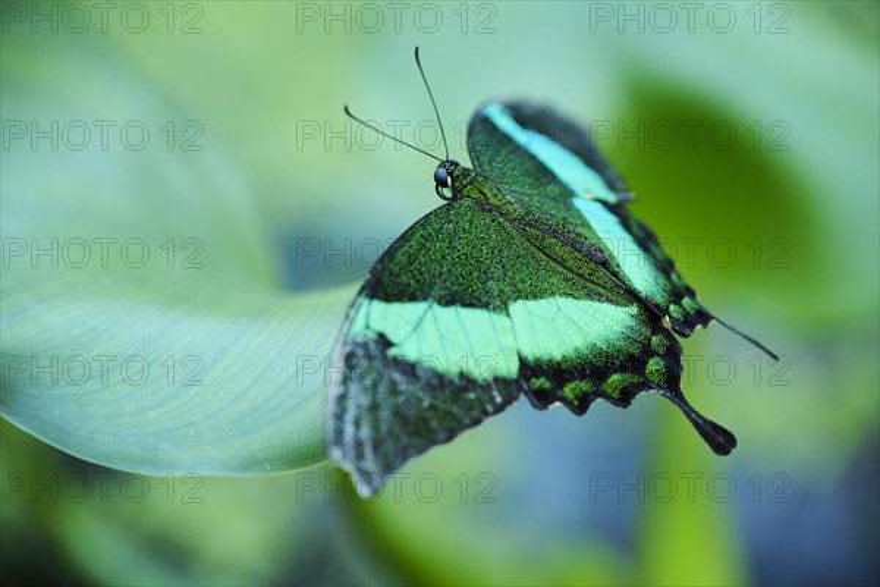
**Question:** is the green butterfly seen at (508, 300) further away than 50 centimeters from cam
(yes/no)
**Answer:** No.

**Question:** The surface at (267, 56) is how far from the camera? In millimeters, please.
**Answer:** Approximately 270 millimeters.

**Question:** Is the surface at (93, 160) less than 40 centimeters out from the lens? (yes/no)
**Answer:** Yes.

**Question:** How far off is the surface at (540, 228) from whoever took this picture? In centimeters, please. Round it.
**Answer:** Approximately 22 centimeters.

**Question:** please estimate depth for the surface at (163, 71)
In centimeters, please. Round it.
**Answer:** Approximately 26 centimeters.

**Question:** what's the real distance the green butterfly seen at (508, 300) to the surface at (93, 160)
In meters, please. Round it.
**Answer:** Approximately 0.07 meters.

